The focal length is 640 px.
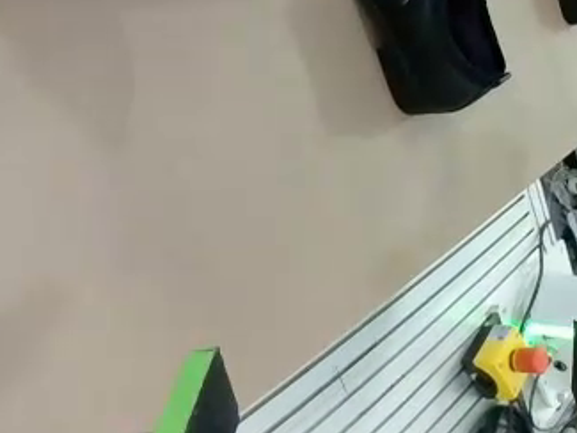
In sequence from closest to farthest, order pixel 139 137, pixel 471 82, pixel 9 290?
pixel 9 290
pixel 139 137
pixel 471 82

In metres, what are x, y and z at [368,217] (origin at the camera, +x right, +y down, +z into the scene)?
(0.068, 0.001, 0.549)

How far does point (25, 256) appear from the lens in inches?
14.24

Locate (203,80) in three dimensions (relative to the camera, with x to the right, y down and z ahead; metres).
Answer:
(-0.062, -0.095, 0.450)

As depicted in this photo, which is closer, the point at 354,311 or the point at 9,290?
the point at 9,290

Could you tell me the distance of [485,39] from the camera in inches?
21.47

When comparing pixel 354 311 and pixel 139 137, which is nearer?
pixel 139 137

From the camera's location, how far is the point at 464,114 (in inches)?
25.65

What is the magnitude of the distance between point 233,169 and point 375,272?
16.6 centimetres

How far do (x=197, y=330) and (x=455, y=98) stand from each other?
0.29 meters

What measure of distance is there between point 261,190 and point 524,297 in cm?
62.4

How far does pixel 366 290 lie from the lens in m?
0.54

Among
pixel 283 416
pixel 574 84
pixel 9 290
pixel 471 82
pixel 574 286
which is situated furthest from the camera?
pixel 574 286

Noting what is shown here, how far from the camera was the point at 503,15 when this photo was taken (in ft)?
2.37

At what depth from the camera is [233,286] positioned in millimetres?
456

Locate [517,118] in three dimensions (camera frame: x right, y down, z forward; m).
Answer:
(0.270, -0.116, 0.723)

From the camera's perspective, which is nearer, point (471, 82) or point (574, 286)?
point (471, 82)

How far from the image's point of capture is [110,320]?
1.294 ft

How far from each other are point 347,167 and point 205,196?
0.14 metres

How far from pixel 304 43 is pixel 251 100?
0.08 meters

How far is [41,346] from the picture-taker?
0.36 meters

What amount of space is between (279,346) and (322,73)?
0.731 feet

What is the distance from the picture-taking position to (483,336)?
0.87 metres
